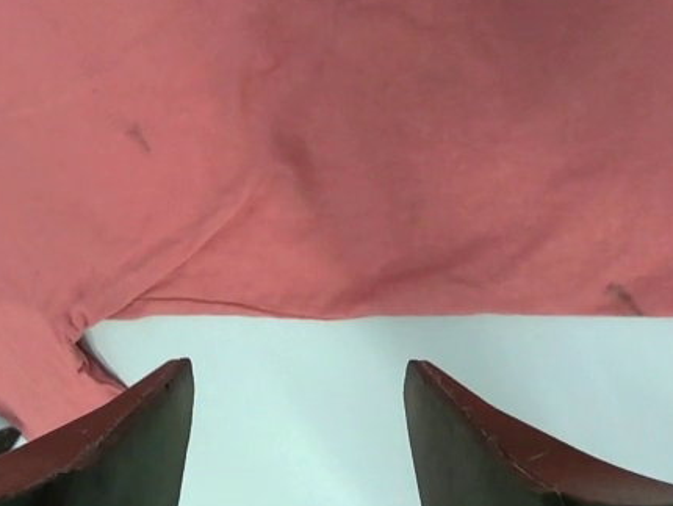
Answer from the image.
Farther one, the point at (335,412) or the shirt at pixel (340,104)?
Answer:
point at (335,412)
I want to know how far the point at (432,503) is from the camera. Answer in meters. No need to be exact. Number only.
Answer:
0.12
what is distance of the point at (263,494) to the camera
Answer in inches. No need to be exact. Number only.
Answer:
16
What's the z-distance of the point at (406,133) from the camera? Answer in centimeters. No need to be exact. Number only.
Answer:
25
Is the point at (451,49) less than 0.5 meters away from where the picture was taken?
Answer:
Yes
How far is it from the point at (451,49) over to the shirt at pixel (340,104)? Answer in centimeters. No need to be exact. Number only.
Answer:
5
